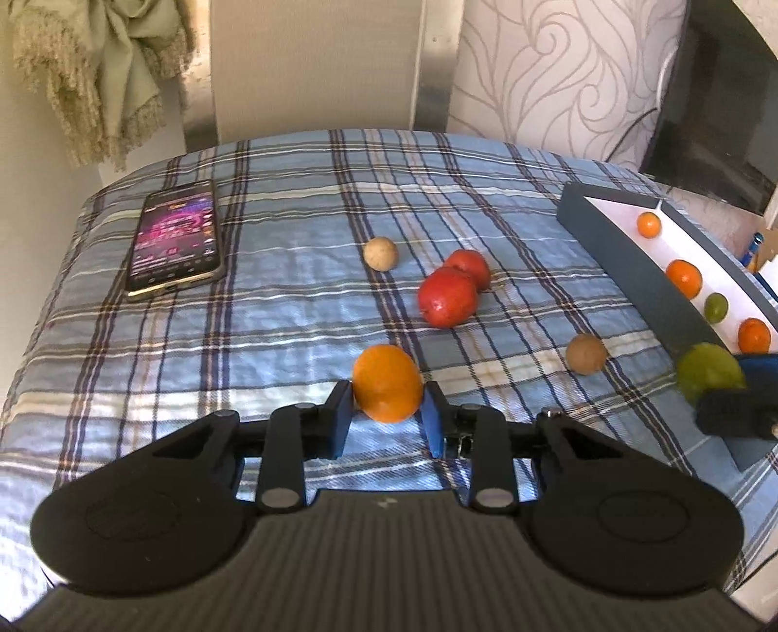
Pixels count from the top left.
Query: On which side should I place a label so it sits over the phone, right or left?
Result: left
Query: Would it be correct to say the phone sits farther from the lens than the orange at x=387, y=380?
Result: yes
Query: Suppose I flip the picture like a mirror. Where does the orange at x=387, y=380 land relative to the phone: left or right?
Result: left
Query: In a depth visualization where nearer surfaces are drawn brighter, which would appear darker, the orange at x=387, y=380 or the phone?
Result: the phone
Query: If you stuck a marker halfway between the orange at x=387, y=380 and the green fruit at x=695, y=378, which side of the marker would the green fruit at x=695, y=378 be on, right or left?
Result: right
